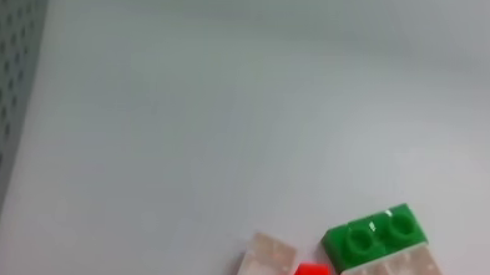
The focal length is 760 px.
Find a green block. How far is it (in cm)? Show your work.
Location: (364, 240)
Opposite edges: (326, 254), (416, 221)
Apparent size = sqrt((416 - 326)**2 + (254 - 221)**2) = 96 px
Actual size ~ 3.2 cm
Depth = focal length * actual size / apparent size = 760 * 3.2 / 96 = 25.3 cm
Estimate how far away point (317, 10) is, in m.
0.318
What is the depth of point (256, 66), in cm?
30.0
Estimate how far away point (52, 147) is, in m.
0.273
